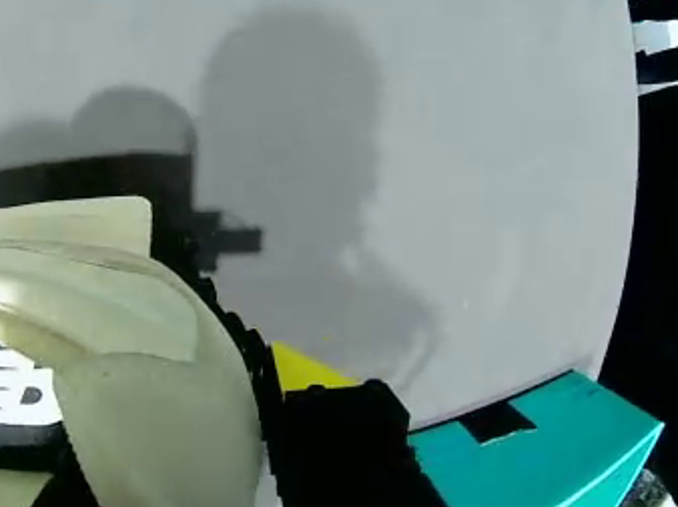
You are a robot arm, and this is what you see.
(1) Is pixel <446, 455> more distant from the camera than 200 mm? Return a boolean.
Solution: true
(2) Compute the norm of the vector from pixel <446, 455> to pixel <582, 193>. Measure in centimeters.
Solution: 25.3 cm
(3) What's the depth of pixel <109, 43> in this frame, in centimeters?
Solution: 18.8 cm
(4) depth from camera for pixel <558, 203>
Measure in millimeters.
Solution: 338 mm
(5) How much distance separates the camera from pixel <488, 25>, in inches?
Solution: 10.7 in
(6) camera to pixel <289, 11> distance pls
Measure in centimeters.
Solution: 22.0 cm
